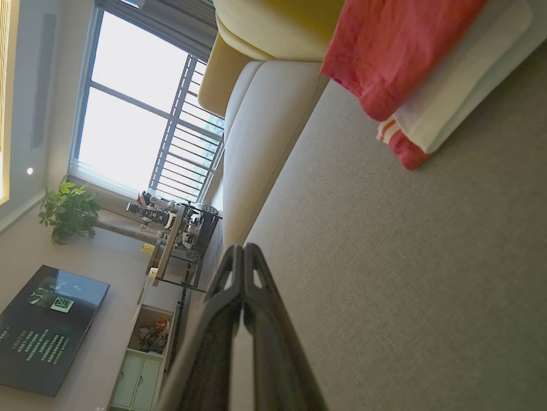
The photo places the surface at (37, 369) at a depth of one hundred ninety-three centimetres.
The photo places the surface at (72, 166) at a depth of three hundred eighty-six centimetres.
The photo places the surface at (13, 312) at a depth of two hundred nineteen centimetres.
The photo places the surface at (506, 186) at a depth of fifteen centimetres.
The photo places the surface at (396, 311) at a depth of seventeen centimetres.
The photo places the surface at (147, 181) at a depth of four hundred twenty-nine centimetres.
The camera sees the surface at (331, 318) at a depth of twenty-two centimetres.
